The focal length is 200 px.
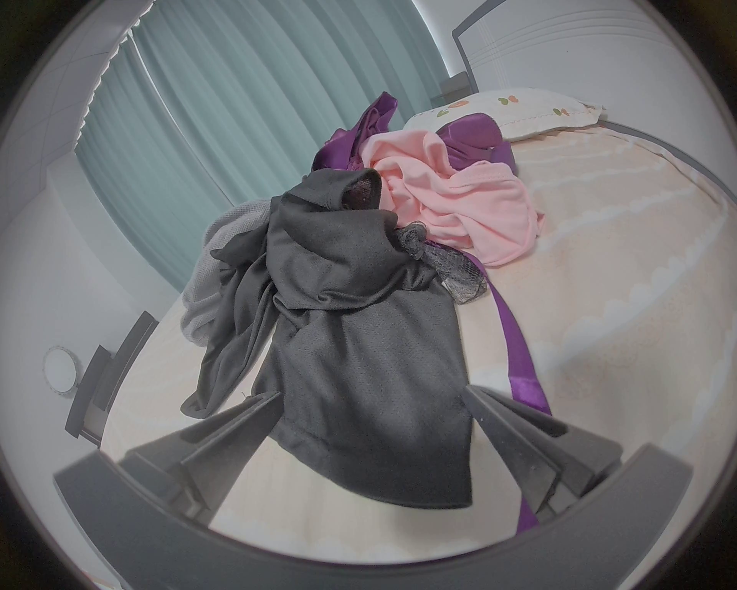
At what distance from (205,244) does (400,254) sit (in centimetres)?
33.1

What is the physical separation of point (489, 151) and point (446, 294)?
0.471 ft

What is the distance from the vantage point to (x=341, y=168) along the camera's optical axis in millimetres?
178

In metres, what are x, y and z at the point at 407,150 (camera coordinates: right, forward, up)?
(0.032, 0.139, 0.118)

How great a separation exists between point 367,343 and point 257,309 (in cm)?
12.8

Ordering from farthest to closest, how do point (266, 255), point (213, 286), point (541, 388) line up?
point (213, 286), point (266, 255), point (541, 388)

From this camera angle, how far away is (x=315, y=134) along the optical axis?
99.8 centimetres

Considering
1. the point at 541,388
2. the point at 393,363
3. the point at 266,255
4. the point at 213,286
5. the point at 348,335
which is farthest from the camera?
the point at 213,286

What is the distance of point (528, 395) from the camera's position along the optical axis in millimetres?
65

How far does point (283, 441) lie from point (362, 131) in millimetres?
250

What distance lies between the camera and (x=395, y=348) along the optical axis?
107mm

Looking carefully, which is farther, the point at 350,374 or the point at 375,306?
the point at 375,306

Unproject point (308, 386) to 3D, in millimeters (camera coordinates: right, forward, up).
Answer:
(-35, 109, -54)

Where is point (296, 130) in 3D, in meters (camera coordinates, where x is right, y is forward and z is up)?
(-0.441, 0.972, 1.019)

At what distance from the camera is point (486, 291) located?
112mm

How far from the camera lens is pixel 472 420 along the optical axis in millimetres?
75

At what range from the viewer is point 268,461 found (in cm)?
9.5

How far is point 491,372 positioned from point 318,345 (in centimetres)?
10.1

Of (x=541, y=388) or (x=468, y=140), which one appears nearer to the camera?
(x=541, y=388)

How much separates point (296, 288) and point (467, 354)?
132mm

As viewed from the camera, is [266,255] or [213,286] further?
[213,286]

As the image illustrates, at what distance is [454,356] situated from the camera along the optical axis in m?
0.092

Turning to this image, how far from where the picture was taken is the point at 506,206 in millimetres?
110
